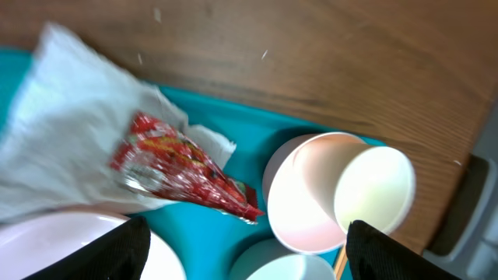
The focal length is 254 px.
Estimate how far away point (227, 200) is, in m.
0.215
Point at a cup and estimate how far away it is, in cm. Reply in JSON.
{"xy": [375, 190], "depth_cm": 19.3}
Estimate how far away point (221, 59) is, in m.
0.224
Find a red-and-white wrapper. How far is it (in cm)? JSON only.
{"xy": [183, 166], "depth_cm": 20.1}
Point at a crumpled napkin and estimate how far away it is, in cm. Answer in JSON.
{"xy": [70, 124], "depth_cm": 19.1}
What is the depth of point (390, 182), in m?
0.198
